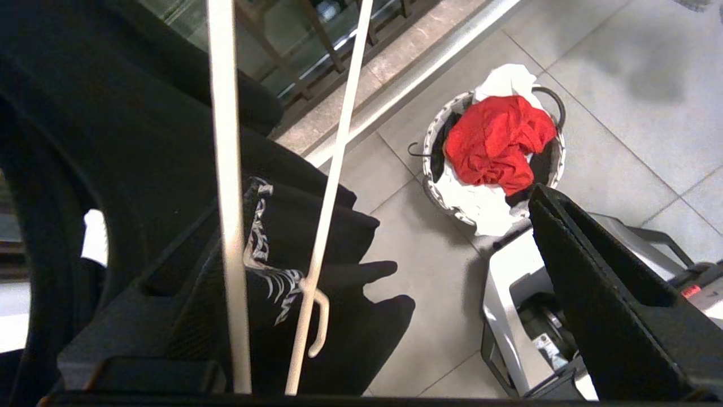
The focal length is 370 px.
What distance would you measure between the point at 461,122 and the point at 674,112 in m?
0.790

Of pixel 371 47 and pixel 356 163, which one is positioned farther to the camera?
pixel 356 163

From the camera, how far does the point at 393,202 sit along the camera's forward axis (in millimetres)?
1343

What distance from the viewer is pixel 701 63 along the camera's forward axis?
1.180 meters

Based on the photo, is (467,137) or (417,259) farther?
(417,259)

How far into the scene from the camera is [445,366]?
49.86 inches

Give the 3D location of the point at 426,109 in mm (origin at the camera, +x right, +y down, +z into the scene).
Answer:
(236, -362, 1347)

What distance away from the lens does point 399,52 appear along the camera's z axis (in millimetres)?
1118

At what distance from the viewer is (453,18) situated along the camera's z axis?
109.8 centimetres

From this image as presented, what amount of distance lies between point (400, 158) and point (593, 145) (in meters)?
0.646

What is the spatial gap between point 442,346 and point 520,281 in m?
0.412

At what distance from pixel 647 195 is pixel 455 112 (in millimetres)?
710

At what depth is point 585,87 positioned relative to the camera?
124.6cm

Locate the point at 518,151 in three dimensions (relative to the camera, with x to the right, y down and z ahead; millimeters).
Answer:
(380, -138, 892)

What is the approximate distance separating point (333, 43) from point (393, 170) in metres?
0.495

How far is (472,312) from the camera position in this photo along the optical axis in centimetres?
126.0

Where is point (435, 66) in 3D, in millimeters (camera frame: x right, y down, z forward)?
(257, -495, 1282)

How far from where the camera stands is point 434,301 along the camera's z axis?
1.291 metres

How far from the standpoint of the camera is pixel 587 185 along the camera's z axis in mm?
1219

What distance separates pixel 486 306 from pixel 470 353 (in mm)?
300
